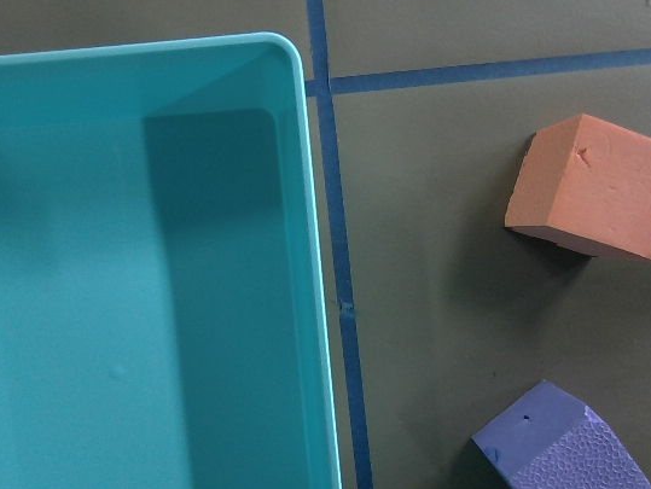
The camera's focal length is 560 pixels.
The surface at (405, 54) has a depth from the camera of 14 inches.
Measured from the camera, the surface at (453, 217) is 14 inches away.
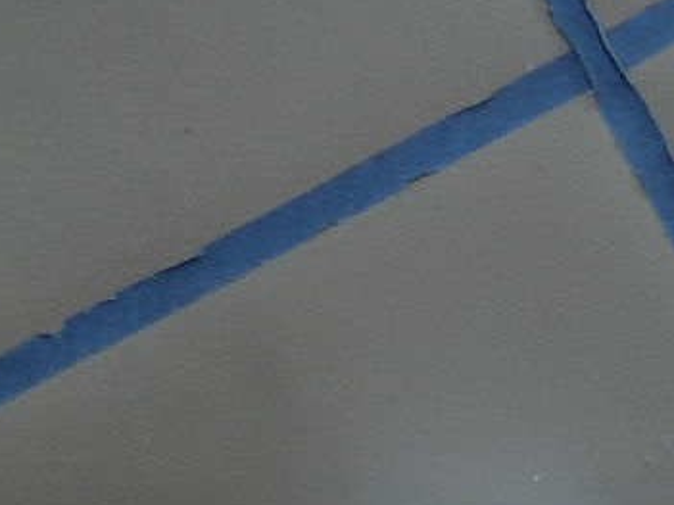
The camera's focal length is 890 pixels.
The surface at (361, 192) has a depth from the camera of 8 inches.
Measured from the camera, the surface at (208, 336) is 8 inches away.
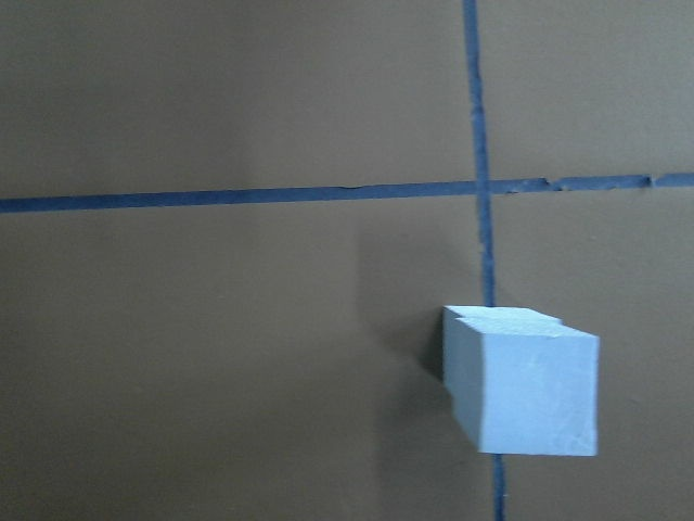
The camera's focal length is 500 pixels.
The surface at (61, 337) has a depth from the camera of 14 inches.
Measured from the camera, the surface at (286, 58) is 14 inches away.
